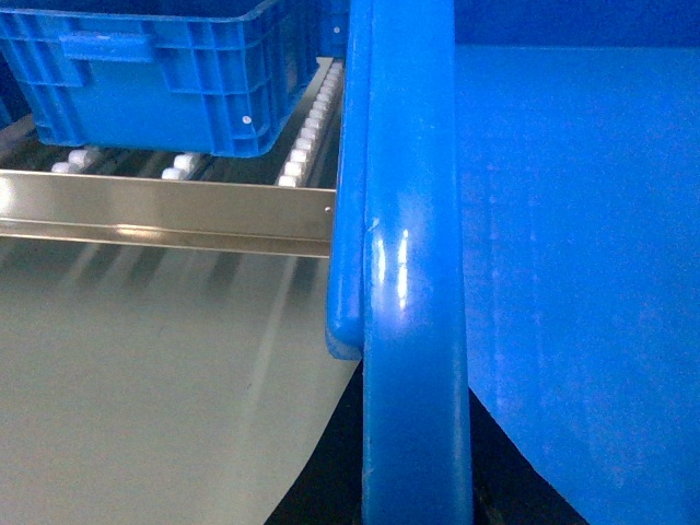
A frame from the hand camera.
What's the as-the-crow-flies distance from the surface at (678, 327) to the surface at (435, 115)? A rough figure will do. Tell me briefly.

That's roughly 22 centimeters.

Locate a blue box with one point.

(164, 65)

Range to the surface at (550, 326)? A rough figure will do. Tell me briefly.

Close to 23 centimeters.

